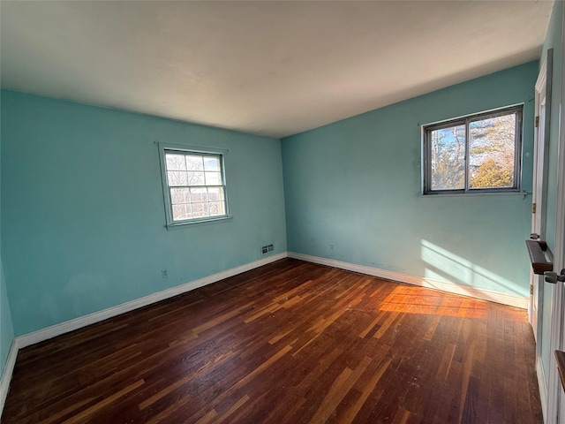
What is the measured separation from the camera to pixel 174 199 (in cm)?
339

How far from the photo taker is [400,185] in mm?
3221

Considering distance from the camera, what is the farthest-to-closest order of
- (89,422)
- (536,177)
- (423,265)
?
1. (423,265)
2. (536,177)
3. (89,422)

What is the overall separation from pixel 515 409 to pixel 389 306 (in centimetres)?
131

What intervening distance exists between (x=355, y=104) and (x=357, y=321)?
276 cm

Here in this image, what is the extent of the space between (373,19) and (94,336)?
12.7ft

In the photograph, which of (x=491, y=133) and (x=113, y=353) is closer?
(x=113, y=353)

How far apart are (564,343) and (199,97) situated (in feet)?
10.8

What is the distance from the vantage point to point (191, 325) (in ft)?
8.34

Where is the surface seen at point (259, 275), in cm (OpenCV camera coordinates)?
(-40, 111, 399)

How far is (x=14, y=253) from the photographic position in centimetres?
226

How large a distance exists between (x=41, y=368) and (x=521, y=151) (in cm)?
502

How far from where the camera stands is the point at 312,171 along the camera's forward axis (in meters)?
4.30

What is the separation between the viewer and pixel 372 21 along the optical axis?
1590mm

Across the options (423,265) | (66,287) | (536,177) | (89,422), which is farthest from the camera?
(423,265)

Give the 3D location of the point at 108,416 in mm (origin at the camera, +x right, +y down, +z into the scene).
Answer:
(-1152, 1350, 1495)

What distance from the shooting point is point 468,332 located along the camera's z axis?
2.13 metres

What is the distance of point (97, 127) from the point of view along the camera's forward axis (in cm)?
269

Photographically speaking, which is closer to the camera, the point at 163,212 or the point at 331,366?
the point at 331,366

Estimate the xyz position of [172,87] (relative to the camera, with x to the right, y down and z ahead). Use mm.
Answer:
(-1134, -1288, 2334)

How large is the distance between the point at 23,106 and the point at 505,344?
502 centimetres

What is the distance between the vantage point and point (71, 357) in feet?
6.96

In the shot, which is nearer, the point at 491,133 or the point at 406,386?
the point at 406,386
